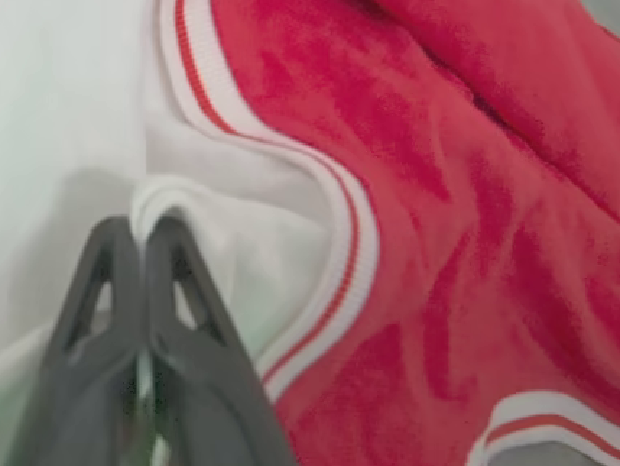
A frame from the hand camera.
How far is pixel (22, 177) from pixel (457, 171)? [centimeters] 11.6 centimetres
How far is pixel (312, 193) from pixel (168, 44)? [centimeters] 4.0 centimetres
How far is pixel (243, 107) from pixel (305, 61)? [centimeters] 2.9 centimetres
the depth at pixel (168, 44)? [centimeters] 13.1 centimetres
Depth to pixel (312, 193), please. [centimeters] 13.7 centimetres
Pixel (594, 133) — depth? [centimeters] 25.0 centimetres
depth of pixel (22, 177)
[centimeters] 10.5 centimetres
